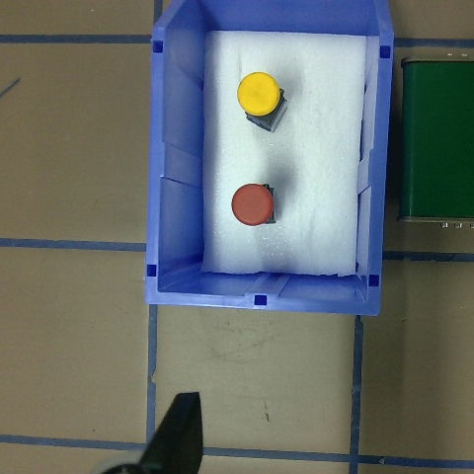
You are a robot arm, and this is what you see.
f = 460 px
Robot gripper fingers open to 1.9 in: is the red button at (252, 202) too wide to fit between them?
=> no
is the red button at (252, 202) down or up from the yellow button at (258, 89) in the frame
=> down
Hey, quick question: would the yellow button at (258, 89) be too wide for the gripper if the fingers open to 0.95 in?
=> yes
